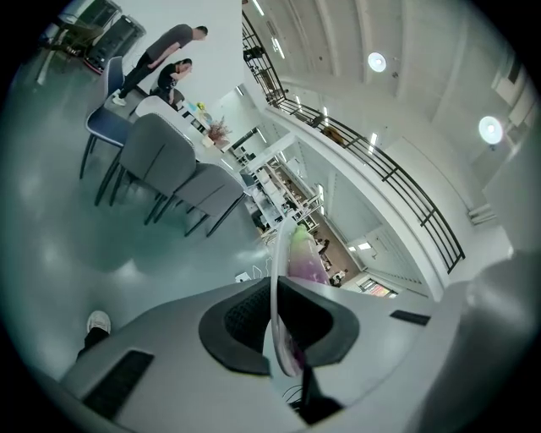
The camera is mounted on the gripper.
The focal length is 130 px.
Q1. Does the camera see point <180, 216> from a shorter distance than point <167, 298>?
A1. No.

Q2. Point <313, 134> is how far from the camera in feet?
A2. It's about 10.4 ft away.

Q3. From the camera, how far is point <275, 162> in feet?
A3. Its depth is about 12.6 ft.

Q4. Any idea how far point <367, 223> is from point <313, 134> in feet?
A4. My estimate is 10.4 ft.

Q5. What distance separates point <368, 245> from the camera in feet?
A5. Roughly 11.1 ft.

Q6. Checking: how far is point <317, 150> from my camera right now in feet?
A6. Approximately 10.1 ft.

Q7. Distance from point <167, 298> to point <275, 162> in feet?
A7. About 13.1 ft apart.

